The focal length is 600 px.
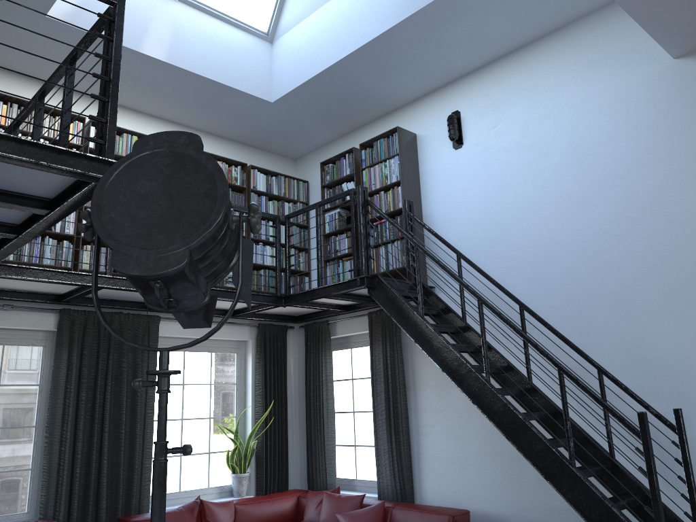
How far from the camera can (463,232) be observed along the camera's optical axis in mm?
5608

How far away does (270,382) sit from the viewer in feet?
21.6

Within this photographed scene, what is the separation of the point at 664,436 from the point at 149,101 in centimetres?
540

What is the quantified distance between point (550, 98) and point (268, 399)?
4133mm

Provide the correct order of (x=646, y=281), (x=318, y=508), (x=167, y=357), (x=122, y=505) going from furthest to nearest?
(x=318, y=508) > (x=122, y=505) > (x=646, y=281) > (x=167, y=357)

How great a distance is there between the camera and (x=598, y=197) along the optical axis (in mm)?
4712

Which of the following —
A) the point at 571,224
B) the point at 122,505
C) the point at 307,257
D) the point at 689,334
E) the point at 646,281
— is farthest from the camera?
the point at 307,257

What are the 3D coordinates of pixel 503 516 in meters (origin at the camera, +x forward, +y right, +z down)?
(4.87, 1.26, 2.26)

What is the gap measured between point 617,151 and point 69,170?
12.9 feet

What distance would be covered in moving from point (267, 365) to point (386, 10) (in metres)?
3.83

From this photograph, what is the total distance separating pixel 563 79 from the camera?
16.7ft

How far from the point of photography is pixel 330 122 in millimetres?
6747

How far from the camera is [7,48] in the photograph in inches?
204

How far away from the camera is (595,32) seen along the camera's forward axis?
4.96 m

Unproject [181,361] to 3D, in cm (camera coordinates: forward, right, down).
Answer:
(620, -171, 128)

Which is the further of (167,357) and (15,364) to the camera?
(15,364)

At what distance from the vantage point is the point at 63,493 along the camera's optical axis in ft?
16.2

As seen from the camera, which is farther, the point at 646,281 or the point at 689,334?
the point at 646,281

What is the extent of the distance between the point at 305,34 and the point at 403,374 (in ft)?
11.4

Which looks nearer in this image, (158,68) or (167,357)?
(167,357)

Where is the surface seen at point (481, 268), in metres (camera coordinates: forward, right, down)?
(5.40, 1.20, 0.29)

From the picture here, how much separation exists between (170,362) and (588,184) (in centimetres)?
430

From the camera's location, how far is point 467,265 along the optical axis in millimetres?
5520
